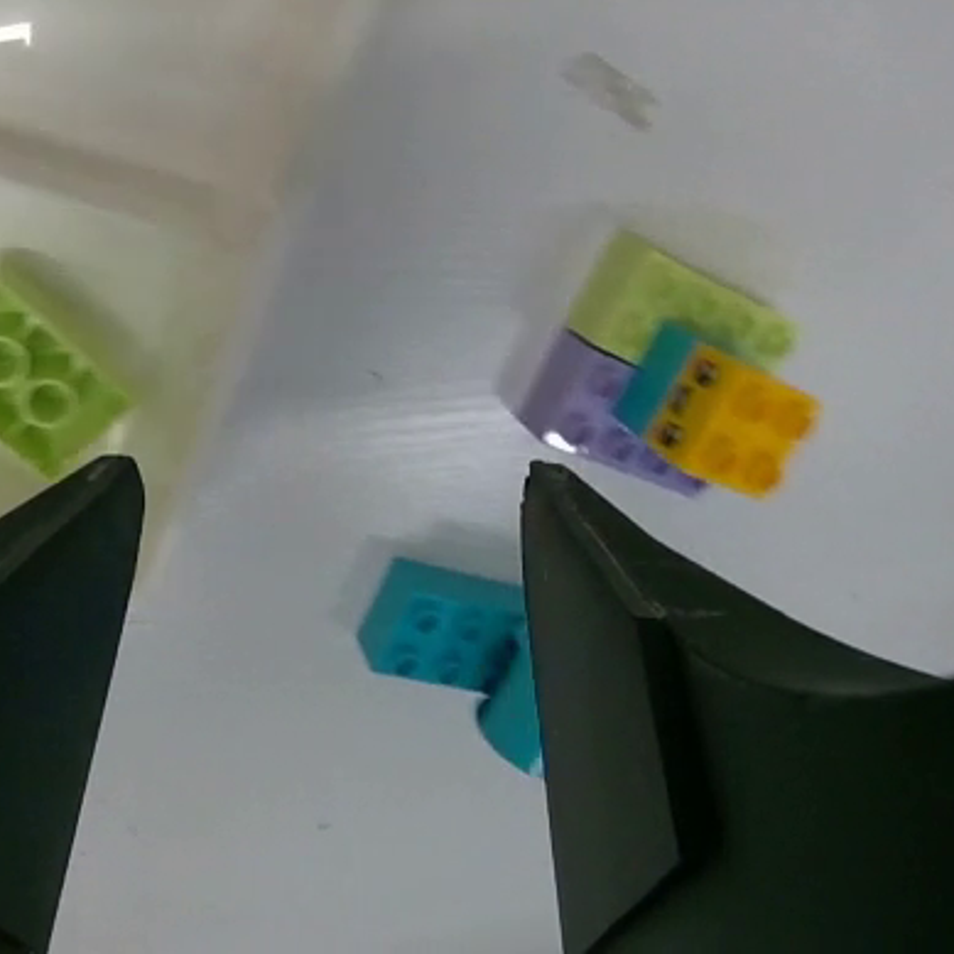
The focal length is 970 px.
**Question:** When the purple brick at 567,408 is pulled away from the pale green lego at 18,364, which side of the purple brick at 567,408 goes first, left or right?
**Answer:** Right.

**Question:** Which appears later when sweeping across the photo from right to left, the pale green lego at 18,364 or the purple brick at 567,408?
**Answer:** The pale green lego.

